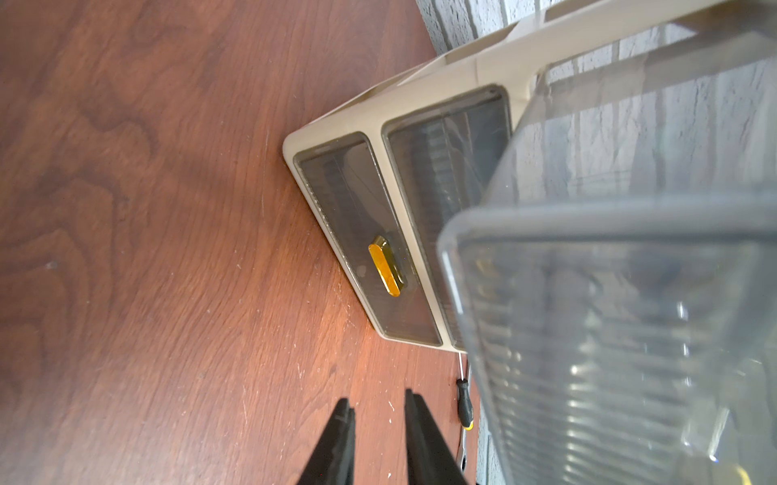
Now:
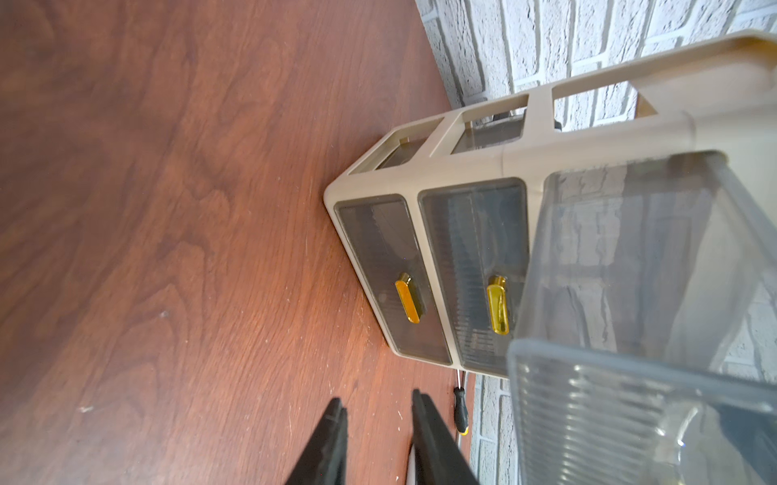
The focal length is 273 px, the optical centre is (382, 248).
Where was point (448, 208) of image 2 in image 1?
[419, 142]
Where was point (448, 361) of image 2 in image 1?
[438, 342]
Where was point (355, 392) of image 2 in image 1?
[333, 377]
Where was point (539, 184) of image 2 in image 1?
[523, 89]
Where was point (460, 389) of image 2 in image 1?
[463, 381]
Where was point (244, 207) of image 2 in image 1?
[172, 148]
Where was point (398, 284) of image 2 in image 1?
[372, 248]
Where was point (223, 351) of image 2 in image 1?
[144, 318]
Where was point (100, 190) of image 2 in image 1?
out of view
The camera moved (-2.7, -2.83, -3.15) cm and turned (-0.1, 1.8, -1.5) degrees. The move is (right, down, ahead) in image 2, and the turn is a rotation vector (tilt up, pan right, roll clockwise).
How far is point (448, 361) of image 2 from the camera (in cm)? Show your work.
Same point in image 1: (438, 342)
Lens distortion: small
With the camera's turn undone = (438, 342) rotated by (0.1, -1.8, 1.5) degrees = (427, 342)
Disparity in x = 427 - 448 = -21 px
Pixels from centre = 427 - 382 = 45 px
Depth = (focal length × move right - pixels from centre × move ahead) / disparity = (273 × (-2.7) - 45 × (-3.15)) / (-21) = (-737.1 - (-141.75)) / (-21) = -595.35 / (-21) = 28.4 cm
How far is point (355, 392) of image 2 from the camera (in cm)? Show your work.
Same point in image 1: (333, 377)
Lens distortion: small, but non-square pixels can throw off triangulation
Depth by eye ≈ 26.9 cm
